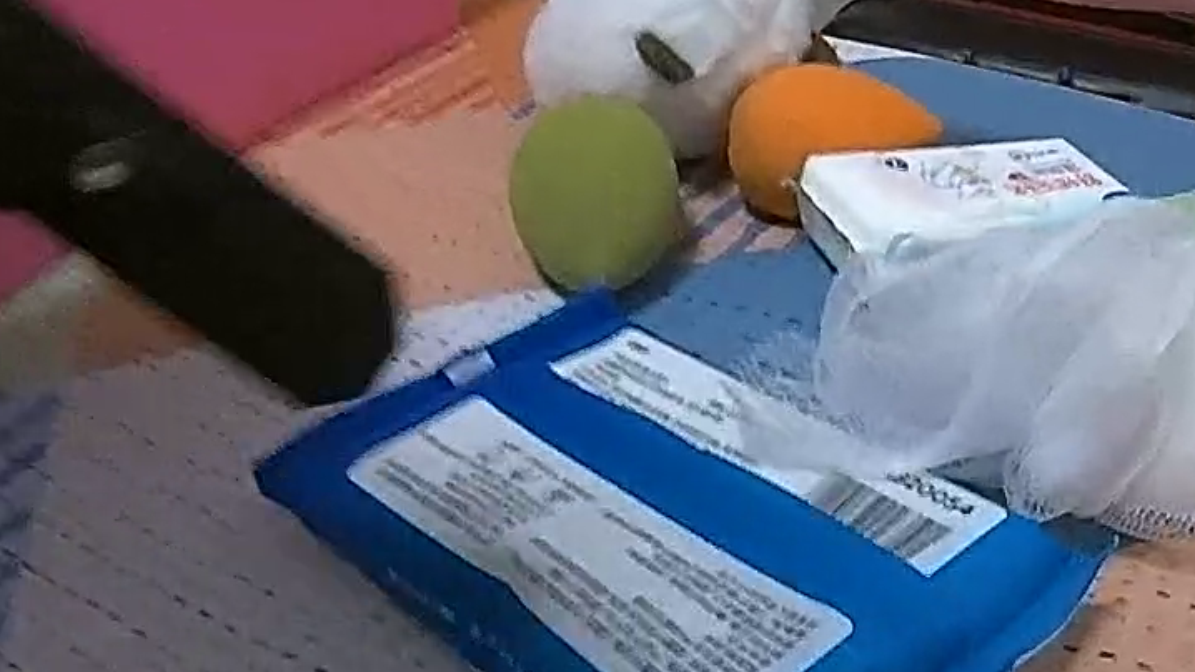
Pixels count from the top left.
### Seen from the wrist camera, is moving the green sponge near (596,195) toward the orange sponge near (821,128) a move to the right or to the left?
right

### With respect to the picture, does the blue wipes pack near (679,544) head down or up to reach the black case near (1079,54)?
up

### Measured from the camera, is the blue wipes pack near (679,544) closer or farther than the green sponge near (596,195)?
closer

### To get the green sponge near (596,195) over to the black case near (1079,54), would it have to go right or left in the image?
right

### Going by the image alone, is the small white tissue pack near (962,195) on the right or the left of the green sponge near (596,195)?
right

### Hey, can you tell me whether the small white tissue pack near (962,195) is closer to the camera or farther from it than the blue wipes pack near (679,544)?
farther

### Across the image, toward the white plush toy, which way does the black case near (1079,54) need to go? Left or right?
left

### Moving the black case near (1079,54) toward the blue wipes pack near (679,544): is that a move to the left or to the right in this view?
left

